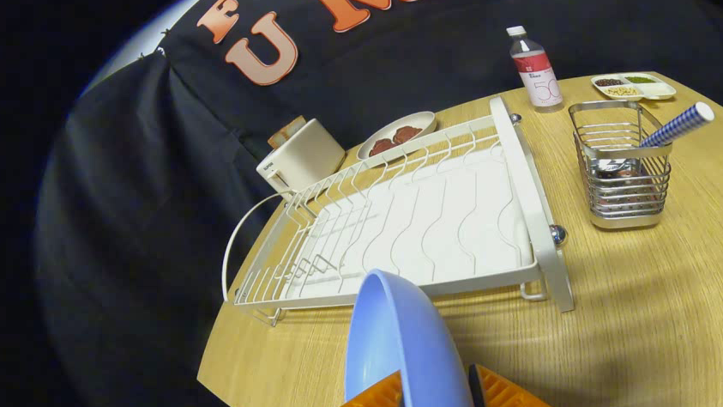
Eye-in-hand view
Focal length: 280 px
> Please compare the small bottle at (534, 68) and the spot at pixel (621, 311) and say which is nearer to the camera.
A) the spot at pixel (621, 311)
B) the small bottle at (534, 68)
A
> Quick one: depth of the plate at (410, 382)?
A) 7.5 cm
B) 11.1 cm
A
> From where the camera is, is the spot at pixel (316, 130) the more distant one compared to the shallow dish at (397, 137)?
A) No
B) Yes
B
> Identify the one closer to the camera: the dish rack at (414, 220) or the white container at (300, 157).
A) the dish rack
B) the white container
A
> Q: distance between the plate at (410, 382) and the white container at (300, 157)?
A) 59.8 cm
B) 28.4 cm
A
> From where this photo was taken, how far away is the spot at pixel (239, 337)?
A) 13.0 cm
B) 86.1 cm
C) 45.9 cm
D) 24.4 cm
C
